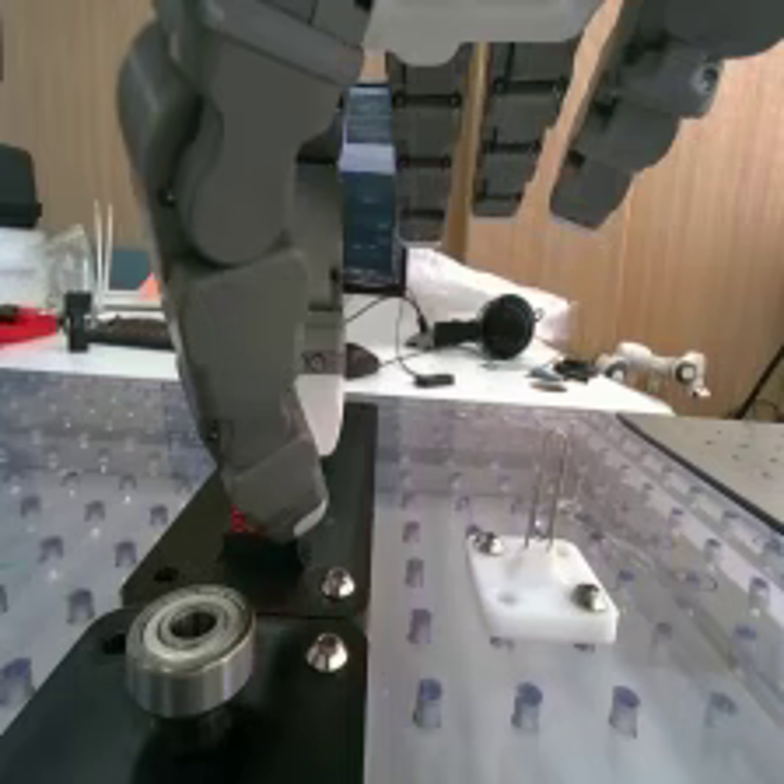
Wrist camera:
Q: Looking at the picture, what's the actual width of the metal bearing? Roughly is fine. Tell me briefly.
A: Around 2 centimetres, I'd say.
Q: Which is closer: the white block, the metal bearing? Tell me briefly.
A: The metal bearing is nearer.
Q: distance from the black plate to the metal bearing? Roughly is fine. Tell me briefly.
A: Looks like 10 centimetres.
Q: Depth to the black plate, please. Roughly is fine. Tell me briefly.
A: I'd say 19 centimetres.
